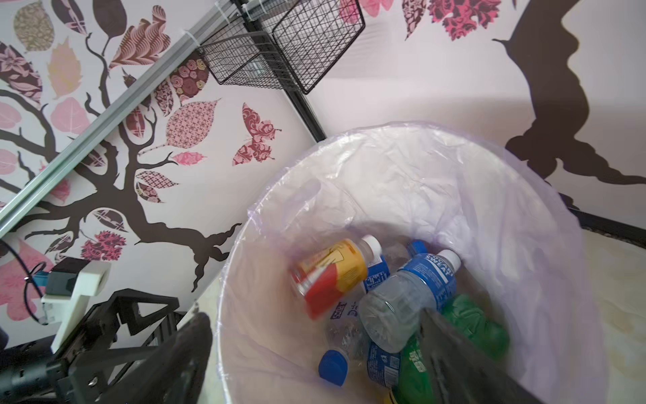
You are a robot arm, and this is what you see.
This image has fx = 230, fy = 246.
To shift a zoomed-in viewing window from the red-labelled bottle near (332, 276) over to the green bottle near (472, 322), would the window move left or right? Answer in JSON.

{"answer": "right"}

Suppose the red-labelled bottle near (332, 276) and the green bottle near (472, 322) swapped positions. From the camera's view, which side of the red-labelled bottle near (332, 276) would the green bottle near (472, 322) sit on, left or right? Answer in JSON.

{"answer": "left"}

